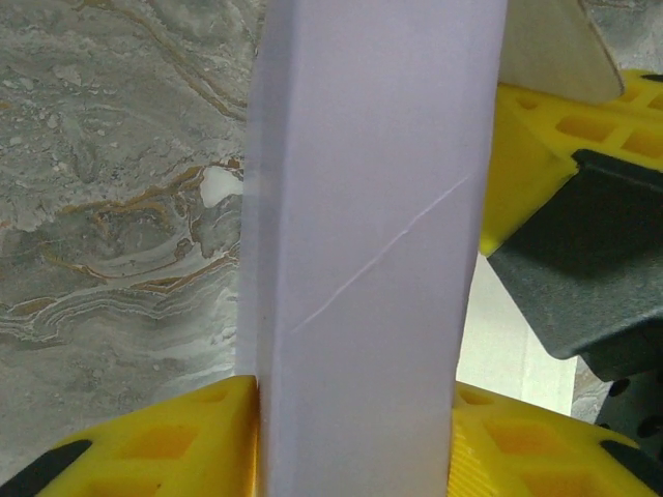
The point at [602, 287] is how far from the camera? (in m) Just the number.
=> 0.085
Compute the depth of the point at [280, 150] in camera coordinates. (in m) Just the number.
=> 0.063
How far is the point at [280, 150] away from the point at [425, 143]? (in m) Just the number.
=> 0.023
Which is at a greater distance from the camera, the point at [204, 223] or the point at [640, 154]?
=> point at [204, 223]
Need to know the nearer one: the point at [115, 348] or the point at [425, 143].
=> point at [425, 143]
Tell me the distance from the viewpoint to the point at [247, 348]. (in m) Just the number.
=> 0.201
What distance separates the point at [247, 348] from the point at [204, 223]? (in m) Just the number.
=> 0.065
